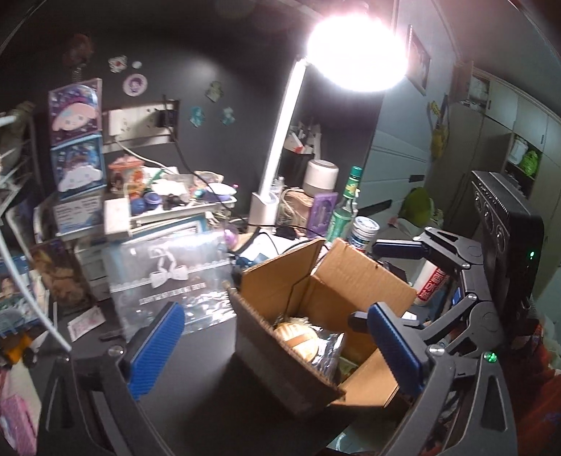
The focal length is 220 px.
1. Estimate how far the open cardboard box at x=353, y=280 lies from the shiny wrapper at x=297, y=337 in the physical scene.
11.3 centimeters
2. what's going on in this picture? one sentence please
robot grippers with blue pads are around an open cardboard box with packaged items inside, on a dark table in a cluttered room with a bright lamp.
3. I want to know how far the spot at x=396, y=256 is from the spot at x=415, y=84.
152.5 centimeters
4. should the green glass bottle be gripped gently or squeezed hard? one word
gently
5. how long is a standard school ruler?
a standard school ruler is about 30 cm long, or 12 inches.
